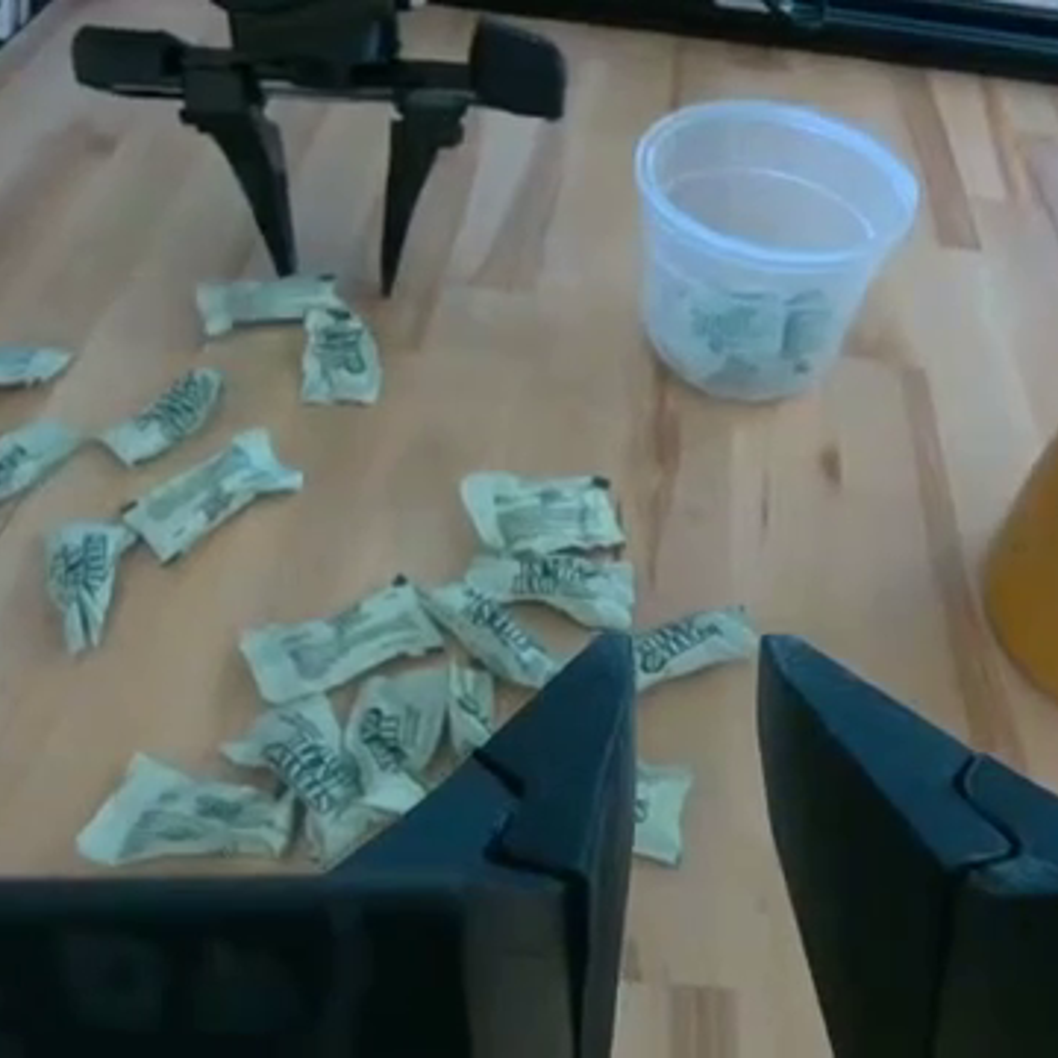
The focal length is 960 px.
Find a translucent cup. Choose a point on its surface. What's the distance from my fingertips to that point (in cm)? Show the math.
Where the fingertips would meet: pixel (718, 689), depth ≈ 10.9 cm
Translucent cup: pixel (780, 192), depth ≈ 40.6 cm
Forward = object depth - fingertip depth = 40.6 - 10.9 = 29.7 cm
Right of the fingertips ≈ 5.5 cm
Down from the fingertips ≈ -16.0 cm
Total distance = √(forward² + right² + down²) = √(29.7² + 5.5² + (-16.0)²) = 34.2 cm
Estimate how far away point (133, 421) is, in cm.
35.3
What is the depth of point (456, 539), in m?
0.341
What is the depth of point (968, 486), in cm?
38.3
